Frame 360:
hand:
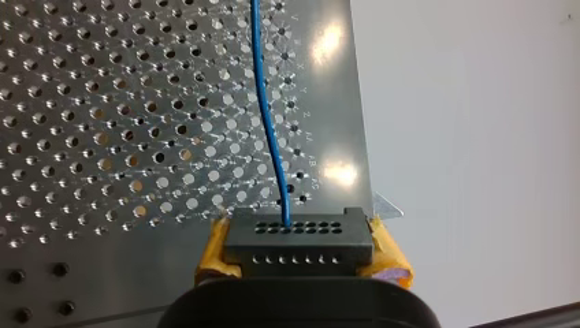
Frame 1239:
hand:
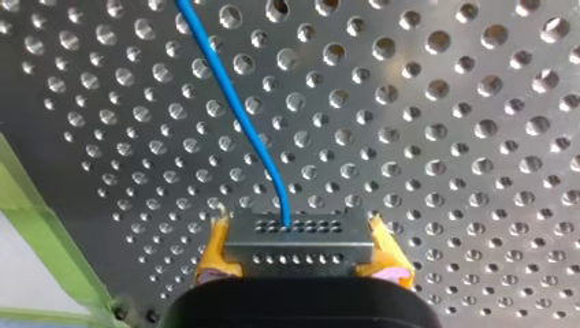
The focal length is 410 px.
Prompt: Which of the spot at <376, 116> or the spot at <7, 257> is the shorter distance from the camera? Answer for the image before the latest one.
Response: The spot at <7, 257>

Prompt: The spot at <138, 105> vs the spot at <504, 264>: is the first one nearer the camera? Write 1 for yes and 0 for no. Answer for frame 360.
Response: 1

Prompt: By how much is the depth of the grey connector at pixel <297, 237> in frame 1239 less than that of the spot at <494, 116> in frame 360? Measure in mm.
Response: 284 mm

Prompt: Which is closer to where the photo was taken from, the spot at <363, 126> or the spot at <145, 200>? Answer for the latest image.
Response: The spot at <363, 126>

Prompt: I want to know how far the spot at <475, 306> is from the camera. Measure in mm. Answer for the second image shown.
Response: About 250 mm

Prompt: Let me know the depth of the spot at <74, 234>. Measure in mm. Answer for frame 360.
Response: About 316 mm

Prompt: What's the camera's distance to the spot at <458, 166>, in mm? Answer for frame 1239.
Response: About 191 mm

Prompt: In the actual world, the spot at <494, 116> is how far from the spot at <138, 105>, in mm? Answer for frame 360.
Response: About 322 mm

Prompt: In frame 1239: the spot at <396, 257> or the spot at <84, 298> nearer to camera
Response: The spot at <396, 257>

